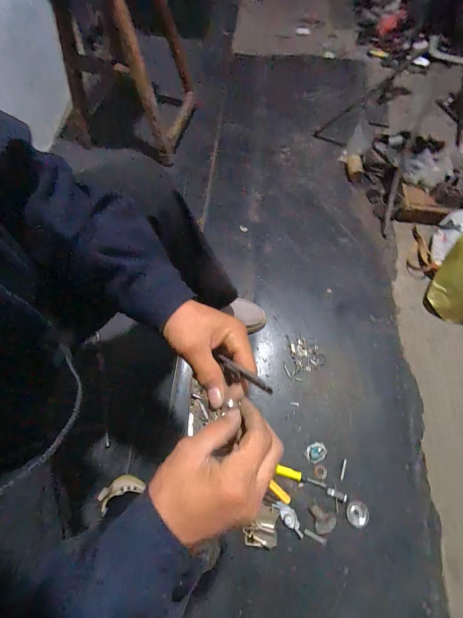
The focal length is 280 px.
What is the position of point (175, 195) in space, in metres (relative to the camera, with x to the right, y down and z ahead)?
(-0.076, -0.153, 0.382)

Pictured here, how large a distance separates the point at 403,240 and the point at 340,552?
83.2 cm

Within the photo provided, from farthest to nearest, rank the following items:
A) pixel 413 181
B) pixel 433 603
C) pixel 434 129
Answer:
1. pixel 434 129
2. pixel 413 181
3. pixel 433 603

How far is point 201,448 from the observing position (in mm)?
227

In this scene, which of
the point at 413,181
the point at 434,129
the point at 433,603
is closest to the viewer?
the point at 433,603

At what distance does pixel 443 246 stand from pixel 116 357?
37.13 inches

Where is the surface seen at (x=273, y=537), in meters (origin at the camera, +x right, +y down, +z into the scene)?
(0.085, 0.464, 0.575)

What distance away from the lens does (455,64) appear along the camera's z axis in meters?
0.819

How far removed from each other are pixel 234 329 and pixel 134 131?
0.241 m

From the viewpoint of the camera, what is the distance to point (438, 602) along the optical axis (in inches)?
21.33

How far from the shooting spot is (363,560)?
1.964ft

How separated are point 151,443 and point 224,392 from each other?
463 millimetres

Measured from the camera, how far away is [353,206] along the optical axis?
0.903m

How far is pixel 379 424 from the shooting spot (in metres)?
0.670

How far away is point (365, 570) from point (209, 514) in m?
0.635

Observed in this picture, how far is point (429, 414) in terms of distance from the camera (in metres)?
0.747

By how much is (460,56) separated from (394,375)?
89.0 cm

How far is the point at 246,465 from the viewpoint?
0.689ft

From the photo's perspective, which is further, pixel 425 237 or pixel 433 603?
pixel 425 237

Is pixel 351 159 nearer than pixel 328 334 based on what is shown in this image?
No

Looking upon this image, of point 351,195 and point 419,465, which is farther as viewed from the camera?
point 351,195

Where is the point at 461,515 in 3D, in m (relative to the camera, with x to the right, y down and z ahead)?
(0.522, 0.468, 0.644)

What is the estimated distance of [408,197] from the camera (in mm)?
856
